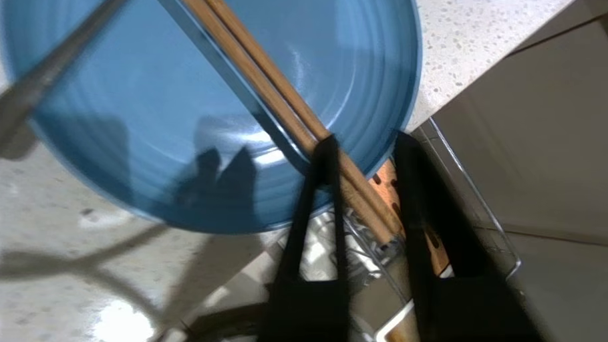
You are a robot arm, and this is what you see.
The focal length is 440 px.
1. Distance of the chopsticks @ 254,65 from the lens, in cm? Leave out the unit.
20.5
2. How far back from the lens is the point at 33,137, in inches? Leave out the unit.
9.0
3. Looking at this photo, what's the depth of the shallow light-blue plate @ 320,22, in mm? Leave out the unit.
248
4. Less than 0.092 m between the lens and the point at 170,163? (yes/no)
No.
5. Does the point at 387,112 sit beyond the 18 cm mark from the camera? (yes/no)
Yes.
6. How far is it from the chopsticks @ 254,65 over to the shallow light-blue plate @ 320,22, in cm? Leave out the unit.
6.4
